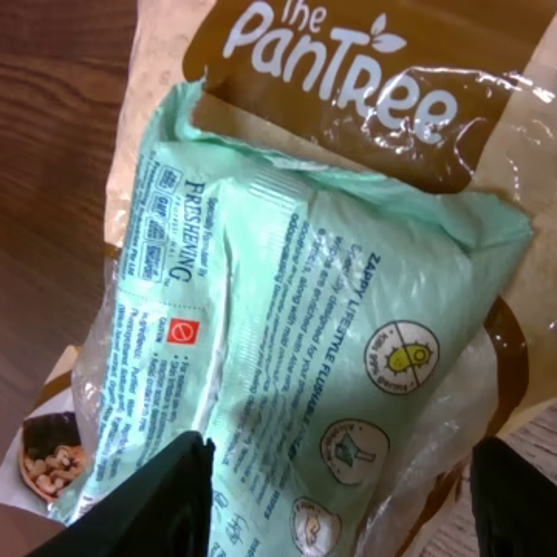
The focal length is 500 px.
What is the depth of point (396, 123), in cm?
10.0
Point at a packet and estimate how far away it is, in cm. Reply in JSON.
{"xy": [314, 277], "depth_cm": 8.6}
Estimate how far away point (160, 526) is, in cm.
7.2
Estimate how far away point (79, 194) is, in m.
0.207
